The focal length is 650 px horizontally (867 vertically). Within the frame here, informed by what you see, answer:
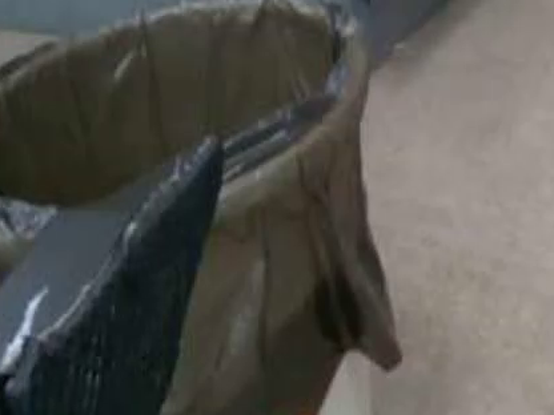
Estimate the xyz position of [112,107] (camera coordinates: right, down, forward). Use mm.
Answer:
(-117, -56, 518)

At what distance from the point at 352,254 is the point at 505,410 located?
0.717 feet

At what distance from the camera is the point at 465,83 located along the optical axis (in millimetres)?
914

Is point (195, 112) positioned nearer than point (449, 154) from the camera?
Yes

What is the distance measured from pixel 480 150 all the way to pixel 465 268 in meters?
0.18

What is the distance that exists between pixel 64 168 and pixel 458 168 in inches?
17.80

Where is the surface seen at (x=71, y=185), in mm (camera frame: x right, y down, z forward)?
(-143, -12, 511)

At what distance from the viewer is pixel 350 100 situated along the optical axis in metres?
0.35

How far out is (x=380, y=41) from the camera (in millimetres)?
991

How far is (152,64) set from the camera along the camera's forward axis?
1.697ft

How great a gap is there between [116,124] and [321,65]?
162mm

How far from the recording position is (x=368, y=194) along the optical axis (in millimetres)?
774

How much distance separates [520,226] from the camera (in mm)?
667

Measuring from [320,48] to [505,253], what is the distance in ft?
0.97

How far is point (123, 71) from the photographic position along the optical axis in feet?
1.69

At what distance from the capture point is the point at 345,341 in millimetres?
380

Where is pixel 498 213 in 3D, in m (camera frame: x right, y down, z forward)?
(0.243, 0.007, 0.691)

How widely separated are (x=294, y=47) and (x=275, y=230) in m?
0.17

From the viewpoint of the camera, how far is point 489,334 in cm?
56.6
